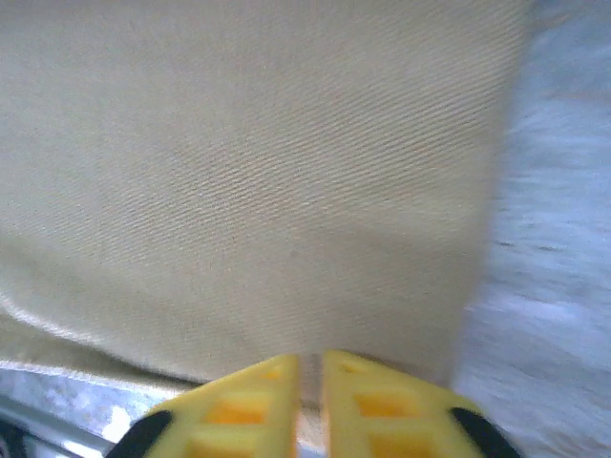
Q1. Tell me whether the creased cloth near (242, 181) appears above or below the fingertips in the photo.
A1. Above

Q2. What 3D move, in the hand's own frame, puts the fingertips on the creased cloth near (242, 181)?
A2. 0.9 in to the left, 1.2 in up and 2.2 in forward

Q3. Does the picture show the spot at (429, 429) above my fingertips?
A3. No

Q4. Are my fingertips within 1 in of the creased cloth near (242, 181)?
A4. No

